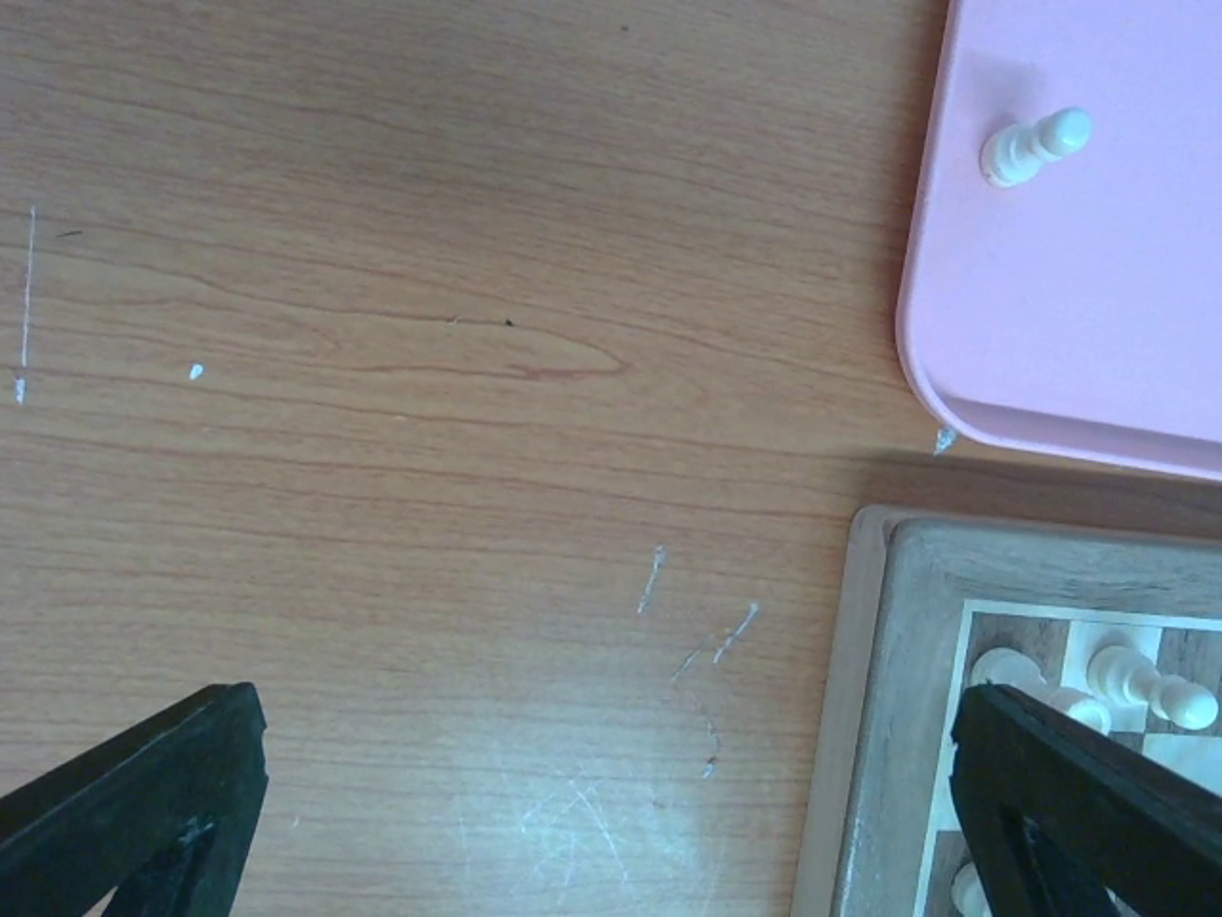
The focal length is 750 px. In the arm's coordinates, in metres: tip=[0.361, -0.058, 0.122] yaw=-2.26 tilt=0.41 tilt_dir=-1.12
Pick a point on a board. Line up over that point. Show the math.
Board: at (940, 591)
Spot straight below the gripper: (537, 564)
Offset right in the image ≈ 0.103 m
Offset up in the image ≈ -0.006 m
Image right, in the arm's axes = (cos(yaw), sin(yaw)) = (cos(-2.26), sin(-2.26)) = (-0.636, -0.772)
Image up, in the arm's axes = (-sin(yaw), cos(yaw)) = (0.772, -0.636)
Move = offset right × image right + offset up × image up = 0.103 × (-0.636, -0.772) + (-0.006) × (0.772, -0.636) = (-0.070, -0.076) m
Goal = tip + move = (0.361, -0.058) + (-0.070, -0.076) = (0.291, -0.134) m
Distance to move = √((-0.070)² + (-0.076)²) = 0.103 m
Lined up before the move (within 0.02 m)? 0.103 ≥ 0.02, so no
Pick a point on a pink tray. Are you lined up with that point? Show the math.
Pink tray: at (1062, 295)
Spot straight below the gripper: (537, 564)
Offset right in the image ≈ 0.154 m
Offset up in the image ≈ 0.075 m
Image right, in the arm's axes = (cos(yaw), sin(yaw)) = (cos(-2.26), sin(-2.26)) = (-0.636, -0.772)
Image up, in the arm's axes = (-sin(yaw), cos(yaw)) = (0.772, -0.636)
Move = offset right × image right + offset up × image up = 0.154 × (-0.636, -0.772) + 0.075 × (0.772, -0.636) = (-0.040, -0.167) m
Goal = tip + move = (0.361, -0.058) + (-0.040, -0.167) = (0.321, -0.225) m
Distance to move = √((-0.040)² + (-0.167)²) = 0.172 m
Lined up (within 0.02 m)? 0.172 ≥ 0.02, so no
